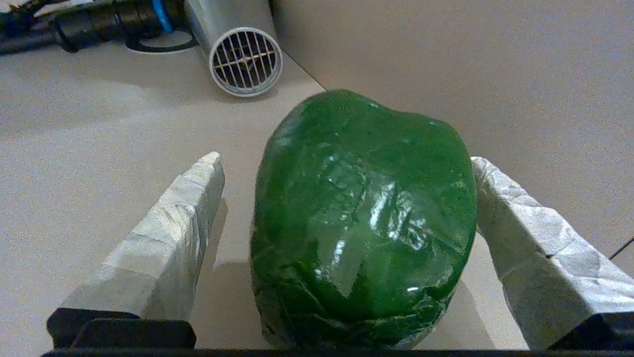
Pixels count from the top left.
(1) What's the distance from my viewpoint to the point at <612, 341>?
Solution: 6.6 centimeters
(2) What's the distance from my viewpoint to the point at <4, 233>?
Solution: 17.2 centimeters
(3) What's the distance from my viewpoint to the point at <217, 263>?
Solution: 16.3 centimeters
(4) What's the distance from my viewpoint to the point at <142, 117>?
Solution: 25.4 centimeters
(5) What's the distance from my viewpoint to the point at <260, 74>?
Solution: 26.1 centimeters
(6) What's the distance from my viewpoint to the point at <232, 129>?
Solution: 24.3 centimeters
